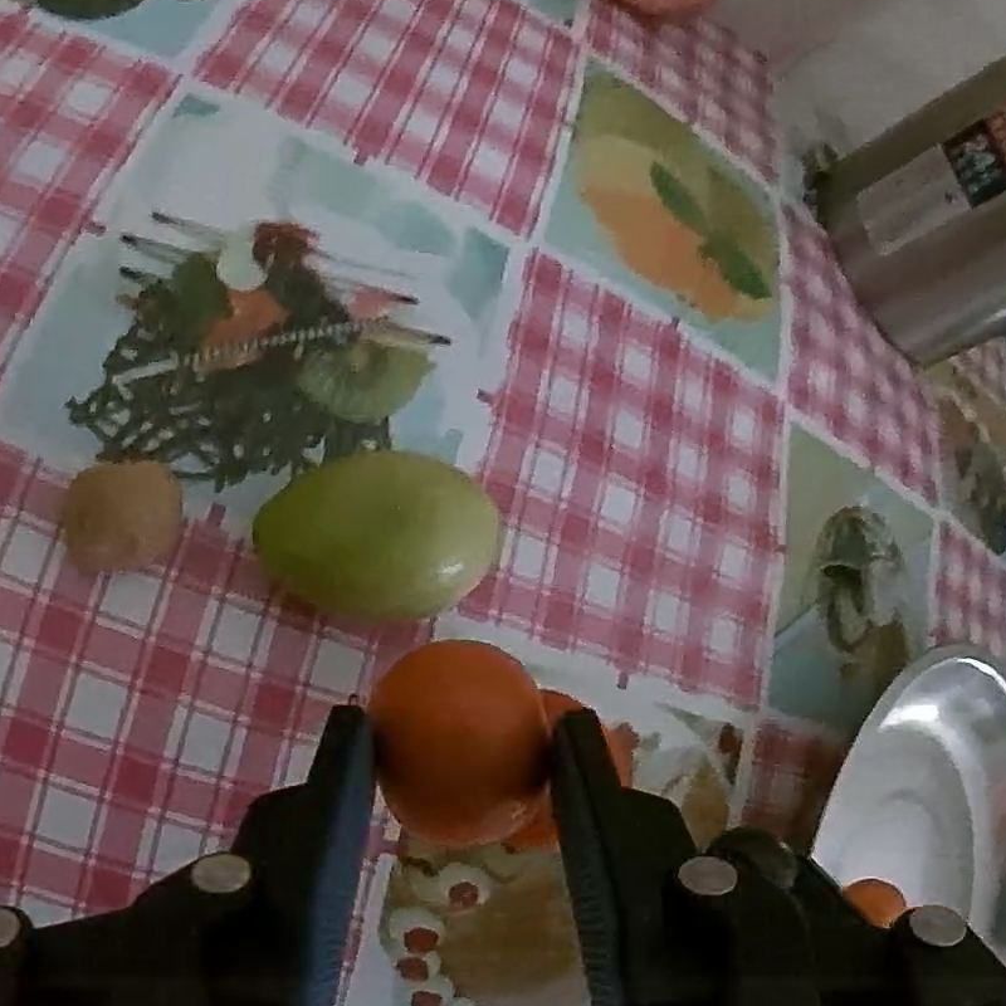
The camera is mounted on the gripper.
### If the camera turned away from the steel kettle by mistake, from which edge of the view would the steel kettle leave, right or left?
right

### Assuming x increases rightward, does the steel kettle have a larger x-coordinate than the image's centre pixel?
yes

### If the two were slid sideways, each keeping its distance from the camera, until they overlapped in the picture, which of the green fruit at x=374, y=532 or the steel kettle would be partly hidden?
the steel kettle

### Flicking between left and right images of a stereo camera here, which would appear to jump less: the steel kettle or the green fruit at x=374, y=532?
the steel kettle

